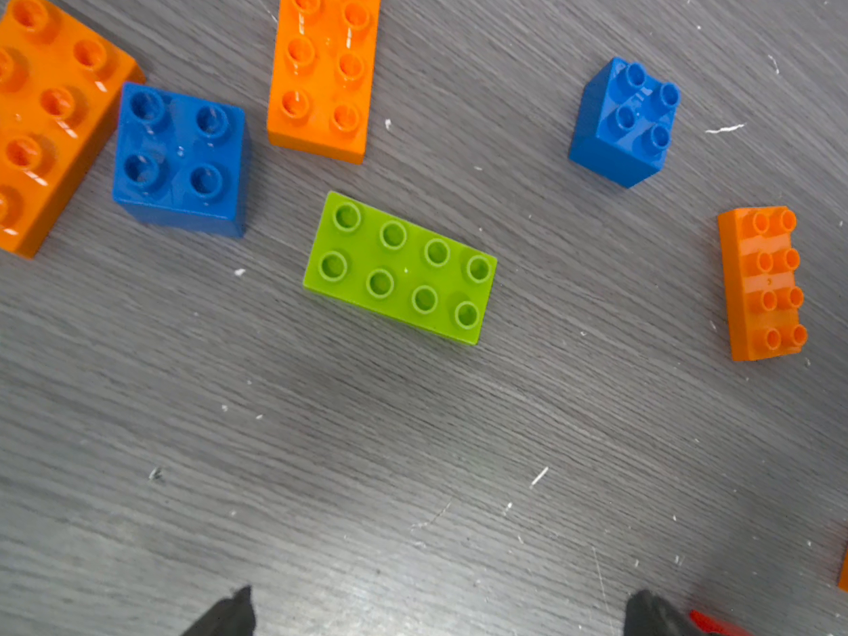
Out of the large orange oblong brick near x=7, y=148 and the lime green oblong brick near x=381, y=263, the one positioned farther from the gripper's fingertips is the large orange oblong brick.
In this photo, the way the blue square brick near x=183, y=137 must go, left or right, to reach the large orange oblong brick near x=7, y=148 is left.
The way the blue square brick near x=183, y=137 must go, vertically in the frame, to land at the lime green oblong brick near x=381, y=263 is down.
